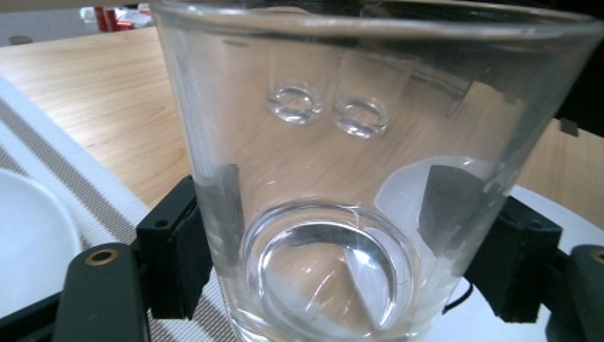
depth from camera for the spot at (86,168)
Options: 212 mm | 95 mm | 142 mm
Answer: 212 mm
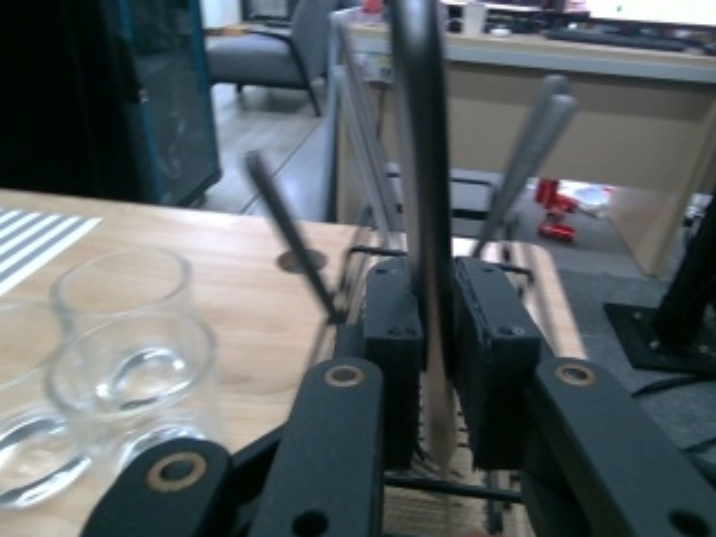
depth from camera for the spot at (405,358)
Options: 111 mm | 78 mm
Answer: 78 mm
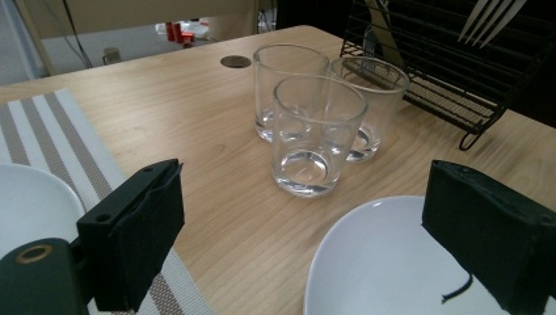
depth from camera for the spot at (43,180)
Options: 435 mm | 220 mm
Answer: 220 mm
